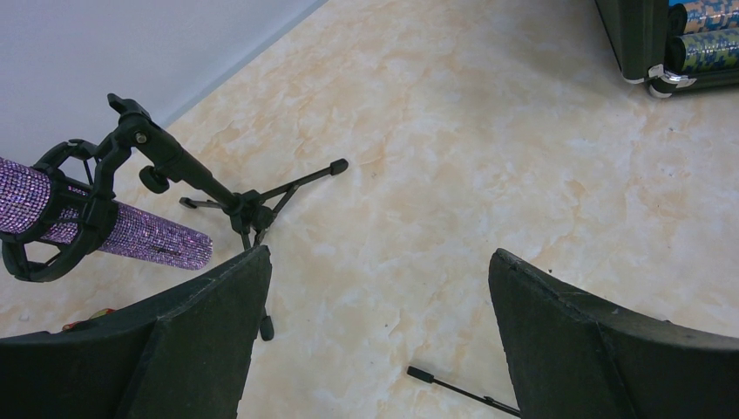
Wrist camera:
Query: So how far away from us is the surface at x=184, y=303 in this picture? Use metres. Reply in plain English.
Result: The surface at x=184, y=303 appears at a camera distance of 0.089 m.
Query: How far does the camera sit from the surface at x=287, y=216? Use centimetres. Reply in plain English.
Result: The surface at x=287, y=216 sits 41.3 cm from the camera.
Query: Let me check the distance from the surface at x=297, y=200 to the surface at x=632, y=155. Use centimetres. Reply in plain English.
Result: A straight line from the surface at x=297, y=200 to the surface at x=632, y=155 would be 34.8 cm long.
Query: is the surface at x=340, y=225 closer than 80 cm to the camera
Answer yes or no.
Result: yes
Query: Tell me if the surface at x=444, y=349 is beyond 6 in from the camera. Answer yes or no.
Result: yes
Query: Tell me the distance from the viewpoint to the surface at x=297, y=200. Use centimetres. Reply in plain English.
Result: The surface at x=297, y=200 is at a depth of 41.9 cm.
